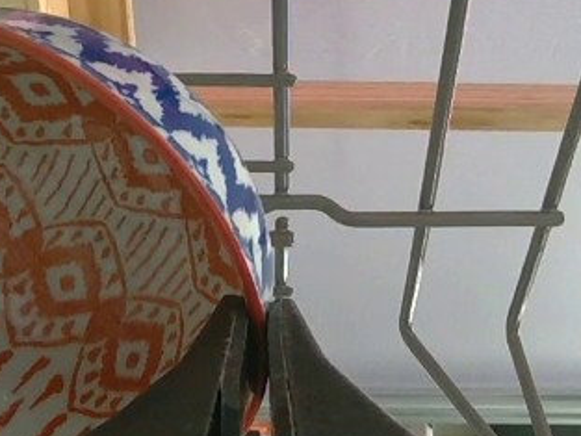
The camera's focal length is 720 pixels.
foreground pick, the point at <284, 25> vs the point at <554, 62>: The point at <284, 25>.
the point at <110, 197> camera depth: 18.2 centimeters.
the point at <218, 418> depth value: 8.7 centimeters.
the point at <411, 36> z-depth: 62.5 centimeters.
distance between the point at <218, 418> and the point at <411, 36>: 57.9 centimeters.
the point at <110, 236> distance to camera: 18.4 centimeters.
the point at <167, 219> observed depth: 17.8 centimeters.
